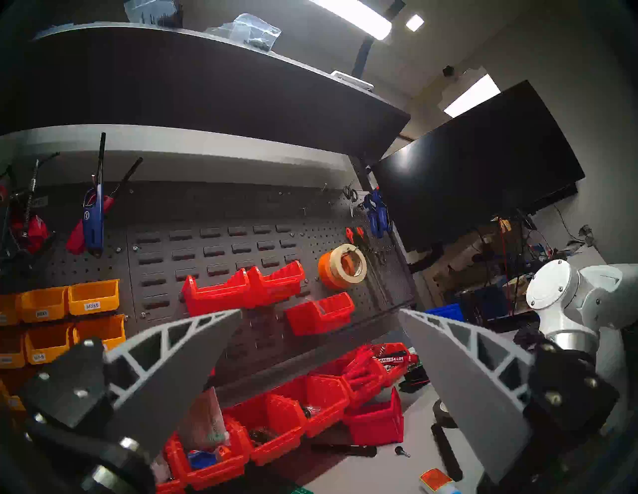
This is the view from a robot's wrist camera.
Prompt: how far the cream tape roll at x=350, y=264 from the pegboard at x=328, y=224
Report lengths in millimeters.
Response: About 192 millimeters, straight-line.

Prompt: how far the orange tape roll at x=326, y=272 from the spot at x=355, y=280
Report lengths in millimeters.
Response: About 88 millimeters, straight-line.

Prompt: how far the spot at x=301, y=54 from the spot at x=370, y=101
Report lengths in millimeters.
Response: About 1332 millimeters, straight-line.

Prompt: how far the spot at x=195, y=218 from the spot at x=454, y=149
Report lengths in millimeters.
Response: About 809 millimeters, straight-line.

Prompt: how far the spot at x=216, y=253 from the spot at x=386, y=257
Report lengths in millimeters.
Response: About 649 millimeters, straight-line.

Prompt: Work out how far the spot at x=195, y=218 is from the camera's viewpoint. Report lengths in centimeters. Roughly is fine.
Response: Its depth is about 61 centimeters.

